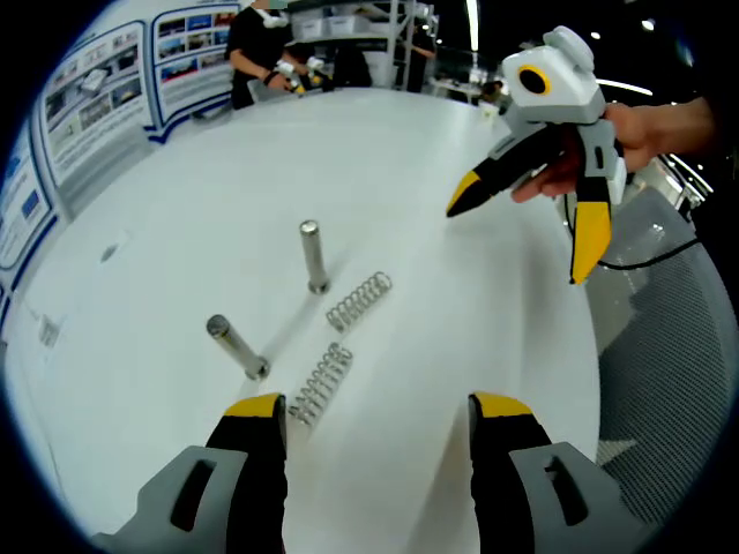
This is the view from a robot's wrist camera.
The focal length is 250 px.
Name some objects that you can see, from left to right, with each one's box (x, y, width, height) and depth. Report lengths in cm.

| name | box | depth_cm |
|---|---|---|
| metal pin | [207, 314, 62, 66] | 12.5 |
| metal spring | [288, 343, 65, 84] | 12.9 |
| metal pin | [300, 220, 29, 74] | 16.9 |
| metal spring | [326, 271, 67, 61] | 16.6 |

